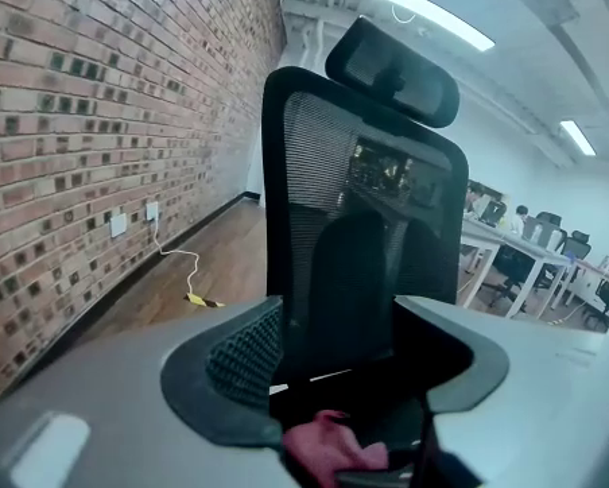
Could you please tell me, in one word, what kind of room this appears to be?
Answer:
Office
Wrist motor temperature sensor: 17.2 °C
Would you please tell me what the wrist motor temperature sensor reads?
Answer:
The wrist motor temperature sensor reads 17.2 °C.
Depth of the backrest at <361, 212> from the viewer?
Answer:
31.8 centimetres, roughly.
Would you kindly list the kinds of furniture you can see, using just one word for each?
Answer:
Chair, desk
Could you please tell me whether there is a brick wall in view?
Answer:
Yes, there is a brick wall on the left side of the photo.
